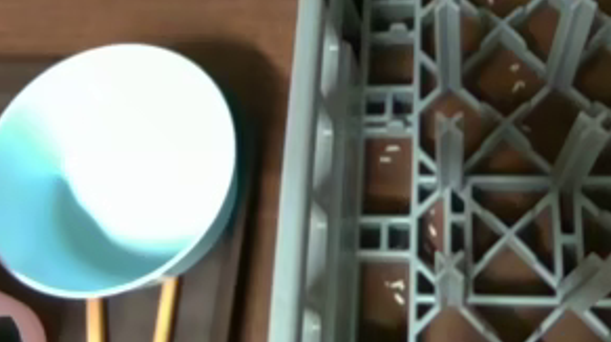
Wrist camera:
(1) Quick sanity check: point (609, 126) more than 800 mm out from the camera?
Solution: Nope.
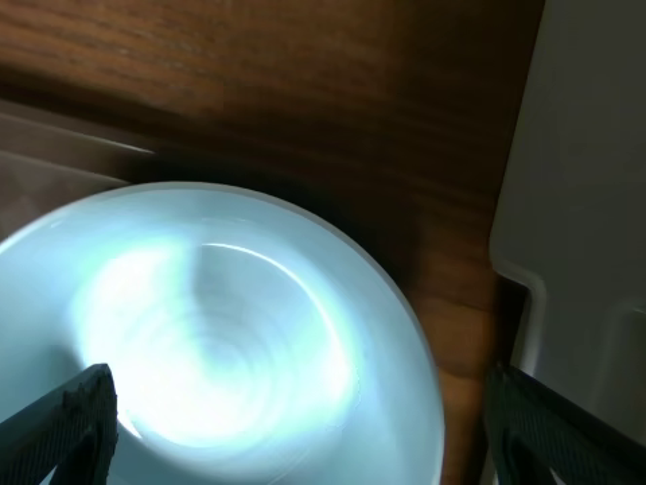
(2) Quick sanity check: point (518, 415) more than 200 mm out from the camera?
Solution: Nope.
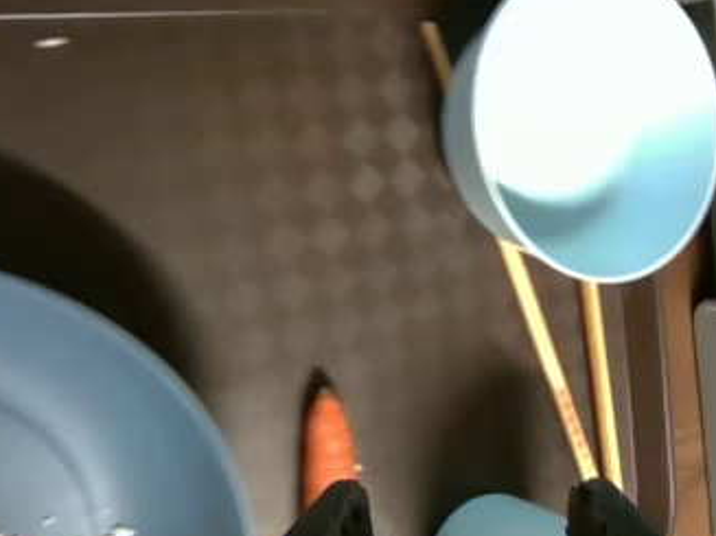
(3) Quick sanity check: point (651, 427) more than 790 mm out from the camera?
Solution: Nope.
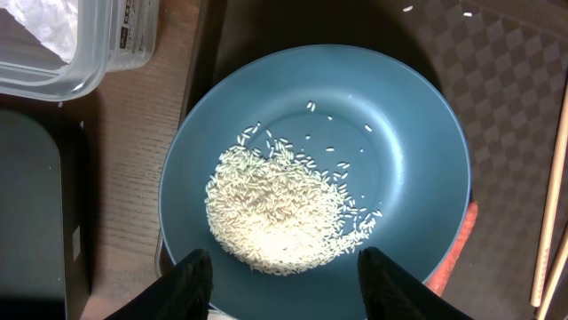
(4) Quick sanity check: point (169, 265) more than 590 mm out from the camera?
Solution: Nope.
